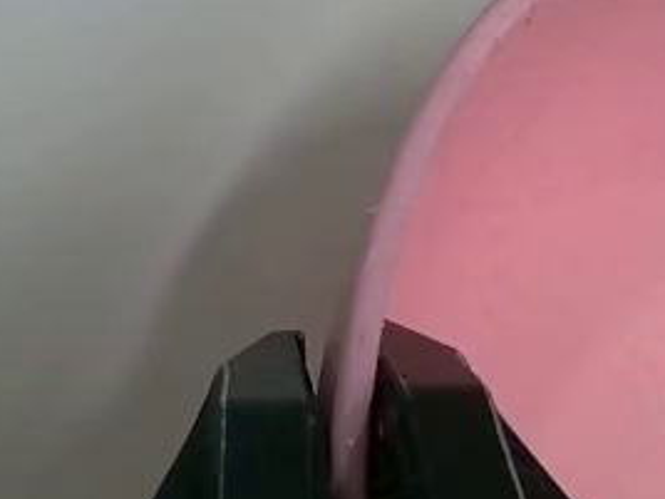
Taking 7 centimeters as the threshold, is the point at x=53, y=316 beyond it from the camera? True or false?
Answer:
true
The point at x=430, y=487 and the point at x=192, y=202: which is further from the camera?
Answer:
Farther: the point at x=192, y=202
Estimate depth: the point at x=251, y=398.
Answer:
That's 7.3 centimeters.
What is the distance between the camera and the point at x=390, y=490?
Answer:
7.2 centimeters or so.
How far is the point at x=316, y=448 from where the picture was taken?
Answer:
7.0 centimeters, roughly.
Distance of the point at x=78, y=115 from the lens?
Answer:
It's roughly 14.3 centimeters from the lens.
how far apart the point at x=251, y=398 and the point at x=316, y=448
Answer:
About 0.6 centimeters, straight-line.
